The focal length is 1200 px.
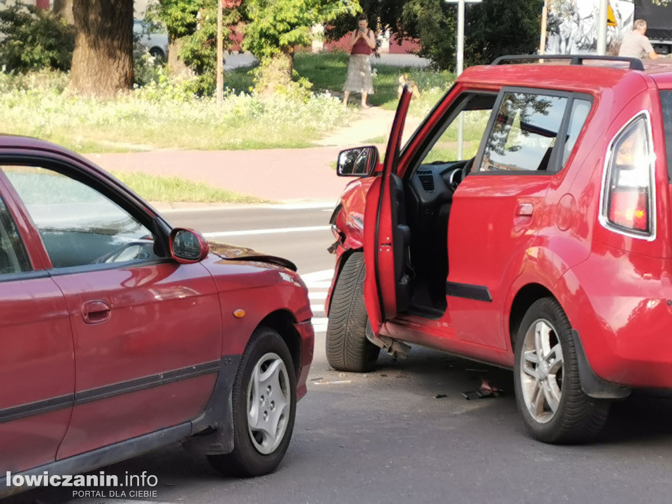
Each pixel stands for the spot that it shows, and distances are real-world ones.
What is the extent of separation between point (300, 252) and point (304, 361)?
317 inches

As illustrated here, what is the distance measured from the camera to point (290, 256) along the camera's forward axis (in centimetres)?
1335

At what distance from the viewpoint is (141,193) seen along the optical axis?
60.3 ft

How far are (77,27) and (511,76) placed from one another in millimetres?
25605

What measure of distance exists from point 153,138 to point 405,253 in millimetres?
19137

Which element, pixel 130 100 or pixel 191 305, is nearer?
pixel 191 305

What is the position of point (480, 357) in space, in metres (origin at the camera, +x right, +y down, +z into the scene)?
(0.77, 0.56, 6.36)

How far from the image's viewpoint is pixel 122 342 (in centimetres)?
442

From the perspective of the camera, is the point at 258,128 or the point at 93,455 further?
the point at 258,128

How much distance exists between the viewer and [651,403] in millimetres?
6766

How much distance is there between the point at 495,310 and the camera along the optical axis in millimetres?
6090

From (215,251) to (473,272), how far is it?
5.11ft

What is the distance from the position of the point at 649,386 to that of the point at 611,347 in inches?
10.5

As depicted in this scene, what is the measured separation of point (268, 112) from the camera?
28.6 meters

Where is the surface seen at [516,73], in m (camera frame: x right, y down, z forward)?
(0.97, -0.96, 6.46)

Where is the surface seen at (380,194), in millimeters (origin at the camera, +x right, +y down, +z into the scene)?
(251, -321, 6723)

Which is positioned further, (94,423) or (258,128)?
(258,128)

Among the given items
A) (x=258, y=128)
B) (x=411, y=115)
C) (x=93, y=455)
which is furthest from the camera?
(x=411, y=115)

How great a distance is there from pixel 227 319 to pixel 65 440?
3.39 ft

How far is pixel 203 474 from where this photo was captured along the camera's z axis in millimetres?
5289

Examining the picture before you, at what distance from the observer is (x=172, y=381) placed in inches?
186

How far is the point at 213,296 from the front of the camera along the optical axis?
495 cm

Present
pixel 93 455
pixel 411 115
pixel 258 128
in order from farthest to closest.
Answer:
pixel 411 115, pixel 258 128, pixel 93 455
